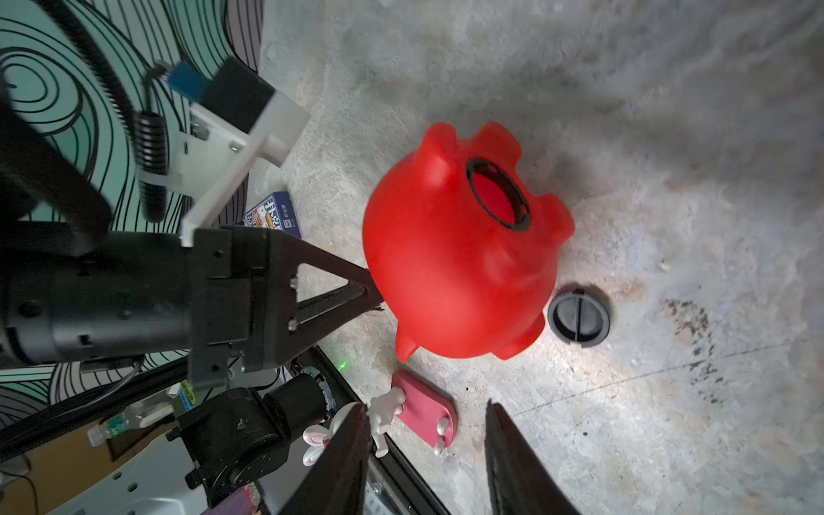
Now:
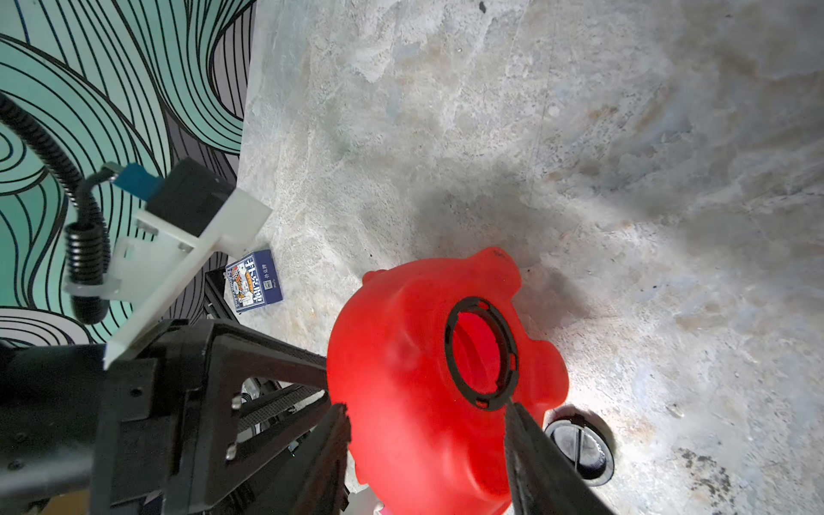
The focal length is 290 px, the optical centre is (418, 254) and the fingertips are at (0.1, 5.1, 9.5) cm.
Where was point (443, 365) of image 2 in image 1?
[470, 192]
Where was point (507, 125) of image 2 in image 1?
[516, 28]
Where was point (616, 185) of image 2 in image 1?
[614, 68]
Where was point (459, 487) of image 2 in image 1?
[502, 278]
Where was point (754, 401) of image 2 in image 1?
[729, 243]
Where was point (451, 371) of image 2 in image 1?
[476, 199]
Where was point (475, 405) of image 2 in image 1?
[496, 221]
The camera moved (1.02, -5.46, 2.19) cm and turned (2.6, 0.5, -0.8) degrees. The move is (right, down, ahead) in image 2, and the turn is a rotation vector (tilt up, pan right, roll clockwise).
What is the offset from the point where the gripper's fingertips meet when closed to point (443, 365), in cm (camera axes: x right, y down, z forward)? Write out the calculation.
Same point in image 1: (470, 192)
Lens distortion: small
Corrected for the turn = (470, 192) rotated by (-2.6, -0.5, 0.8) degrees = (468, 206)
Disparity in y = 206 - 365 = -159 px
Pixels from centre = 206 - 254 = -48 px
Depth = (focal length * move down - pixels from centre * move ahead) / disparity = (290 * (-5.46) - (-48) * 2.19) / (-159) = (-1583.4 - (-105.12)) / (-159) = -1478.28 / (-159) = 9.3 cm
Right of the camera ≈ 0.8 cm
Down from the camera ≈ 3.3 cm
From the fingertips = (right, down, depth) - fingertips = (0.8, 3.3, 9.3) - (0.1, 5.1, 9.5) = (0.7, -1.8, -0.2) cm
Between the fingers? maybe
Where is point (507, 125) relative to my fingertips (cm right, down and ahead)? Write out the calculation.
Same point in image 1: (516, 28)
Lens distortion: small, but non-square pixels can throw off triangulation
Estimated depth ≈ 16.7 cm
Right of the camera ≈ 5.1 cm
Down from the camera ≈ -6.9 cm
From the fingertips = (right, down, depth) - fingertips = (5.1, -6.9, 16.7) - (0.1, 5.1, 9.5) = (5.0, -12.0, 7.2) cm
Between the fingers? no
